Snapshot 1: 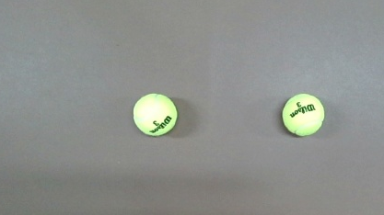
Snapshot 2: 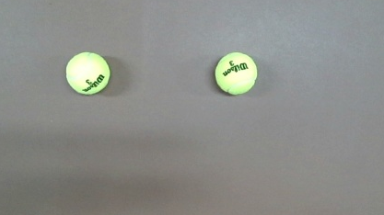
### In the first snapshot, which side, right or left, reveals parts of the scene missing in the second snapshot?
Left.

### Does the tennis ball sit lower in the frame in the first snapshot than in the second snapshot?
Yes.

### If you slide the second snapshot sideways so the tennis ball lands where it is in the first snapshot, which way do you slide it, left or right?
Right.

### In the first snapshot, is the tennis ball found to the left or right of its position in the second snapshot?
Right.

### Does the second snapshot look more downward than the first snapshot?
Yes.

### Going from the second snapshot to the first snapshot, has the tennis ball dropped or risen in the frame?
Dropped.

